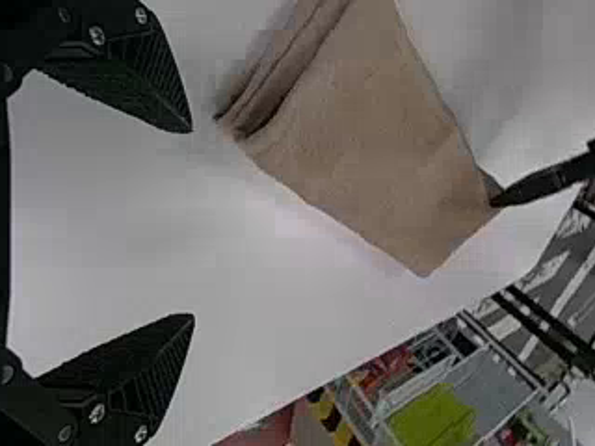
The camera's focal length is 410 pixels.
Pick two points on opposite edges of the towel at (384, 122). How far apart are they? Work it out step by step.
True size ≈ 16.3 cm
Opposite edges: (320, 207), (424, 71)
Apparent size = √((424 − 320)² + (207 − 71)²) = 171 px
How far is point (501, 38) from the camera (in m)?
0.438
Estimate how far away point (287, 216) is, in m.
0.400
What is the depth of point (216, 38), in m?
0.269
